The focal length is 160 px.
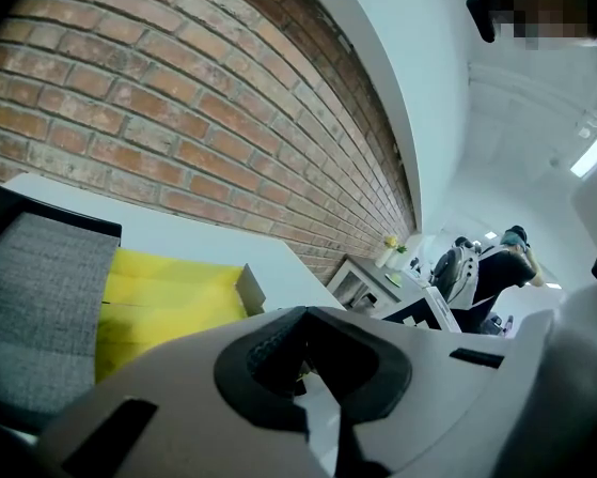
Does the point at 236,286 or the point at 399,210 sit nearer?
the point at 236,286

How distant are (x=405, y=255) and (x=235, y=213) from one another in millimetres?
2664

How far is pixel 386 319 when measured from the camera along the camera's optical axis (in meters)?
0.12

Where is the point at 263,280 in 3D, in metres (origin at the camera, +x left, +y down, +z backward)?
(0.077, 0.092, -0.346)

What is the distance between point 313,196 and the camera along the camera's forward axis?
593 millimetres

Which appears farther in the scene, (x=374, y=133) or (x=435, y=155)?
(x=435, y=155)

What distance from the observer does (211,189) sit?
1.221ft

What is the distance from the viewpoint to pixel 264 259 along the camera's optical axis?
0.43 metres

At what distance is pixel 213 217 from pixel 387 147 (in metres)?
0.84

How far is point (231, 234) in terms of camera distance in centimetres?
44.3

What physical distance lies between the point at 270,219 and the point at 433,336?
52.0 centimetres

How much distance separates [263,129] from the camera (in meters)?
0.36

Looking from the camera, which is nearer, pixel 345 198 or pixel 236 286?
pixel 236 286

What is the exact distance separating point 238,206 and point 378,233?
117.1 centimetres

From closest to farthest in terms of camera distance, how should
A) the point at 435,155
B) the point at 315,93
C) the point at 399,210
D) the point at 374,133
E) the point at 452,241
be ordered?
the point at 315,93
the point at 374,133
the point at 435,155
the point at 399,210
the point at 452,241

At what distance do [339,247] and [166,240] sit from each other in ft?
2.78

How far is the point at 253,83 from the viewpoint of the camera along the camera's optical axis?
0.896 feet

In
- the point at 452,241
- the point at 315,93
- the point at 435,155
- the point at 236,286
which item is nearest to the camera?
the point at 236,286

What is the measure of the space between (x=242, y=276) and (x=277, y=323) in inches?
7.89

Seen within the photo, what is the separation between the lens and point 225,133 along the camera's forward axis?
31.3 cm

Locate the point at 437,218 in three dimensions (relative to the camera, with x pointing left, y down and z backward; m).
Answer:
(-2.235, -0.300, -2.092)

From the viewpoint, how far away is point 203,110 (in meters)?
0.26

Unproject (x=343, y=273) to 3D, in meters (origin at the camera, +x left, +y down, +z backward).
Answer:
(-0.306, 0.236, -1.072)
